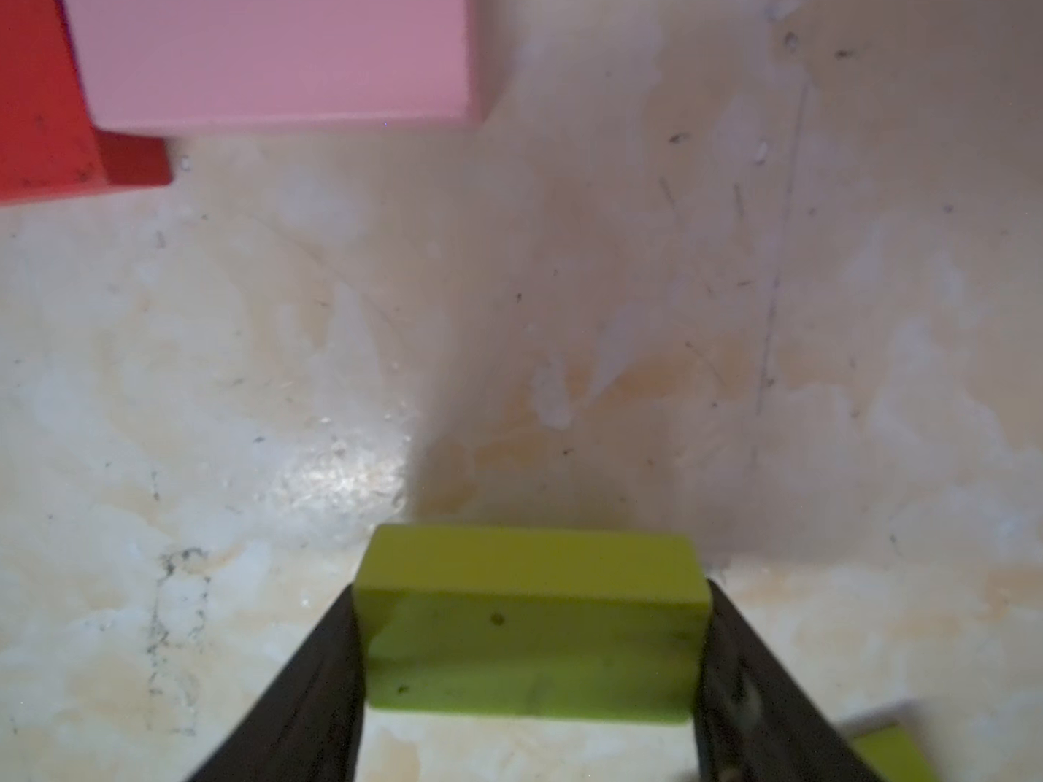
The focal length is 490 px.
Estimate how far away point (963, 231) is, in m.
0.092
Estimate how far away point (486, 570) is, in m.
0.087
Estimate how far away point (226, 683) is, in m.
0.125
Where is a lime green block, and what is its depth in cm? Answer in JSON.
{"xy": [506, 621], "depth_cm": 8.5}
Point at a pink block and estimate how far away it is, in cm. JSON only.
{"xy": [249, 19], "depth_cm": 7.5}
